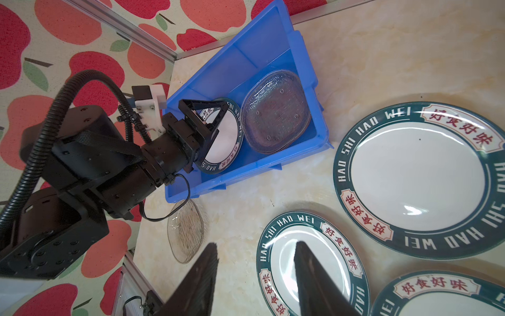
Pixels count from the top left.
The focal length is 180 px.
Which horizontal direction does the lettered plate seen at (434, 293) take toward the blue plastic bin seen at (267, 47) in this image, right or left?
Left
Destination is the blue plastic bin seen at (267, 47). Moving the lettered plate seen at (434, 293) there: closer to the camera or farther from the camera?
Farther
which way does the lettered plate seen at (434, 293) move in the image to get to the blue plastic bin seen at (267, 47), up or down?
Up
